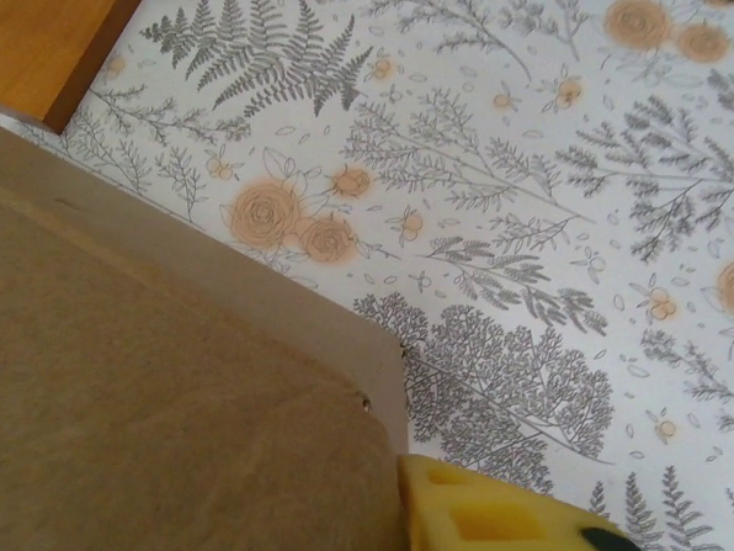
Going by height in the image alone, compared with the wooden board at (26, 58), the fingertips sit lower.
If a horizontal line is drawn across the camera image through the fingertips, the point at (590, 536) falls below it.
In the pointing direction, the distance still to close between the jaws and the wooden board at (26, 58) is 27.5 cm.
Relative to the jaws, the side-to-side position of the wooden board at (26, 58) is 20.4 cm to the left.
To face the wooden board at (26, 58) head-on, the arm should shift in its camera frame up.
